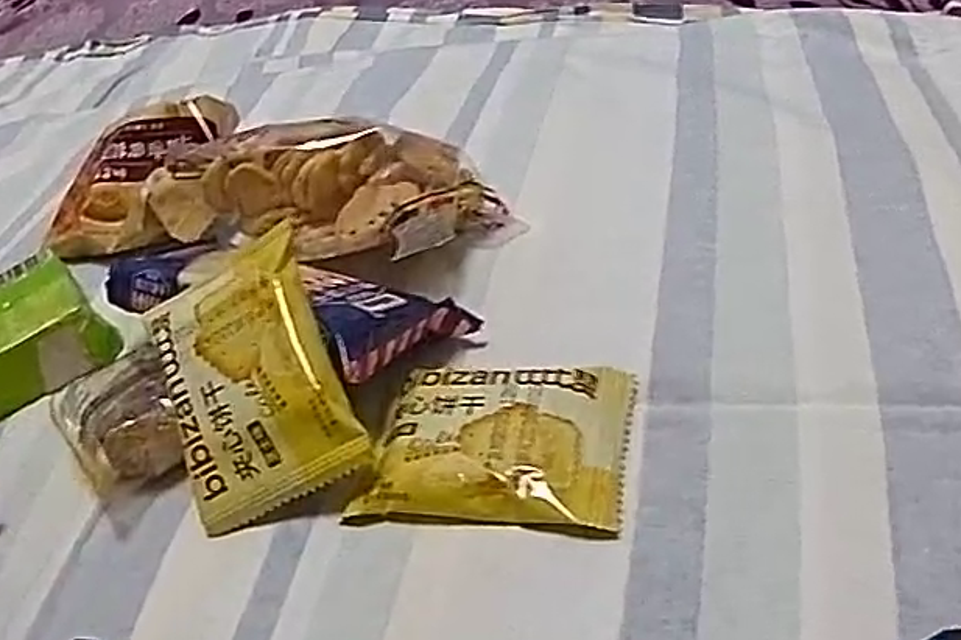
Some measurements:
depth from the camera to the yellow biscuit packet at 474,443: 249 mm
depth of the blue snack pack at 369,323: 269 mm
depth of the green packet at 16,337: 303 mm
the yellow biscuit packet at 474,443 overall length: 64 mm
